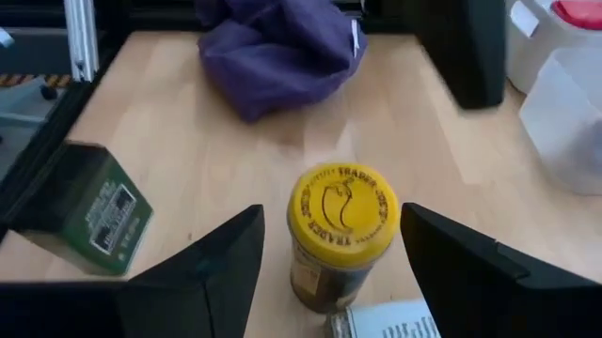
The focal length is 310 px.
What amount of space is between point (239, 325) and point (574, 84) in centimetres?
32.9

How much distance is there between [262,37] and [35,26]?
35.5cm

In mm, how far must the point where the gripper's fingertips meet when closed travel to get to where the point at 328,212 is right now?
24

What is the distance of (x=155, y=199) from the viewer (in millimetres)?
261

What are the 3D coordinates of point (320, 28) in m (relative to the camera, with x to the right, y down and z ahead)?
(0.019, -0.139, 0.306)

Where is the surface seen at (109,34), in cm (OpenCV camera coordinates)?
(-25.9, -17.8, 40.4)

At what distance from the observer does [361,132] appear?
317 mm

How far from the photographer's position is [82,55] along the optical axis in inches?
13.61

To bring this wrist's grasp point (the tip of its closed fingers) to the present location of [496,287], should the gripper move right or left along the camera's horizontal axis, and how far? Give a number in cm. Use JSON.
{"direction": "right", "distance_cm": 2.8}

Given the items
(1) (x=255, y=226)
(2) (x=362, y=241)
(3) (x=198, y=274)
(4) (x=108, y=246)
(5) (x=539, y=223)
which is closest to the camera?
(3) (x=198, y=274)

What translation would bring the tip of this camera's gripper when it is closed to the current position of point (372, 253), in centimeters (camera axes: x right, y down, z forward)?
(1.9, 1.8, 1.6)

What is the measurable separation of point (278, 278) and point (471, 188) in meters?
0.192

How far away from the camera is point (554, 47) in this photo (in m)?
0.296

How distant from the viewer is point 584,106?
250mm

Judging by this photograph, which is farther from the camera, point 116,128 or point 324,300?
point 116,128

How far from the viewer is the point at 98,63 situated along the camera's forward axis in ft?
1.183

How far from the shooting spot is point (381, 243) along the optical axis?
4.98 inches

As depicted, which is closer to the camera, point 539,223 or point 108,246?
point 108,246

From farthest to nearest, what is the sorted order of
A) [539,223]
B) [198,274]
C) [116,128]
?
[116,128] → [539,223] → [198,274]

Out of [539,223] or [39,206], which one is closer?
[39,206]

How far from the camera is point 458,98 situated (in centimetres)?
7.5

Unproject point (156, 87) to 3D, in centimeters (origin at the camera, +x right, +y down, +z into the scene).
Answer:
(-16.8, -9.1, 35.1)

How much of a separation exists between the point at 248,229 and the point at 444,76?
0.067m

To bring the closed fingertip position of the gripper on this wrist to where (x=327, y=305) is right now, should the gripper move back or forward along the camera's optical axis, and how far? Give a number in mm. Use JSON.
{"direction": "forward", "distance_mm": 77}

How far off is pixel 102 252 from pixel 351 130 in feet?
0.787

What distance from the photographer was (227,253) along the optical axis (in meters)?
0.072

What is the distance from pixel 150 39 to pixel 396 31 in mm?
342
